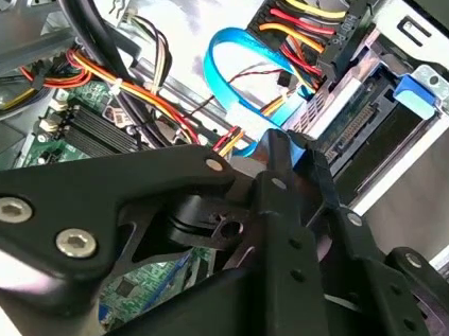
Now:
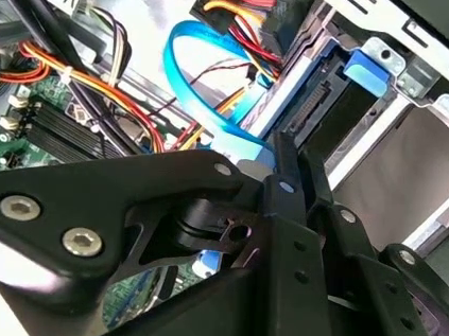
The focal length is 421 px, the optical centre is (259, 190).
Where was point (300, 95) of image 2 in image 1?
[348, 114]
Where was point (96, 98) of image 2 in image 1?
[139, 105]
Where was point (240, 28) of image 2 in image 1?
[290, 47]
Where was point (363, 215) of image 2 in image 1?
[392, 218]
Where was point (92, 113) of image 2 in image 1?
[135, 120]
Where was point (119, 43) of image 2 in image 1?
[161, 53]
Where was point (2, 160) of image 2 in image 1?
[40, 160]
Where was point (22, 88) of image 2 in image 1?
[61, 91]
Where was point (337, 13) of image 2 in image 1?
[385, 38]
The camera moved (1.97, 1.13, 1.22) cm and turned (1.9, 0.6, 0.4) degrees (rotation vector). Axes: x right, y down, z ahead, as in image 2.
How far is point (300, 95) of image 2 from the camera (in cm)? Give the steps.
Match in image 1: (348, 114)
Lens distortion: small
With the camera's turn undone = (348, 114) rotated by (-1.9, -0.6, -0.4) degrees = (342, 128)
Shift in x = 342 - 300 = 42 px
Pixels from centre = 342 - 259 = 83 px
Depth = (focal length · move right - pixels from centre · move ahead) / shift = (421 · 1.97 - 83 · 1.22) / 42 = (829.37 - 101.26) / 42 = 728.11 / 42 = 17.3 cm
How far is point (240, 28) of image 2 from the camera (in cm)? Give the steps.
Match in image 1: (290, 47)
Lens distortion: small
With the camera's turn undone = (290, 47) rotated by (-1.9, -0.6, -0.4) degrees = (284, 62)
Shift in x = 284 - 240 = 44 px
Pixels from centre = 284 - 259 = 25 px
Depth = (focal length · move right - pixels from centre · move ahead) / shift = (421 · 1.97 - 25 · 1.22) / 44 = (829.37 - 30.5) / 44 = 798.87 / 44 = 18.2 cm
